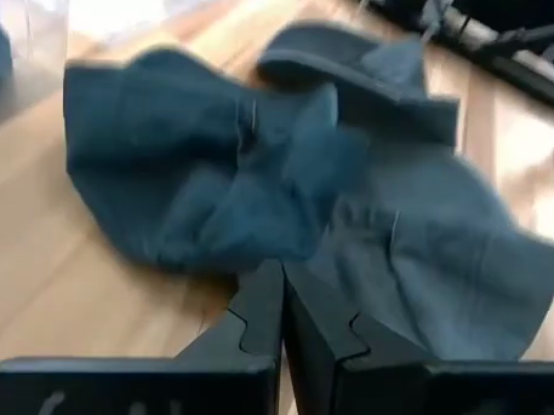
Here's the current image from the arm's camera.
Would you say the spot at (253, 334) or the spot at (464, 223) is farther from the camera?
spot at (464, 223)
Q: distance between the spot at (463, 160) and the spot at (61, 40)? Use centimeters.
36.0
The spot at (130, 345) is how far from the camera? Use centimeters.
21.4
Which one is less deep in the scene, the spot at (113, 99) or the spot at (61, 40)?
spot at (113, 99)
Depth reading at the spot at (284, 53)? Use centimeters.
36.9
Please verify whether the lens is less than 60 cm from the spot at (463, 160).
Yes
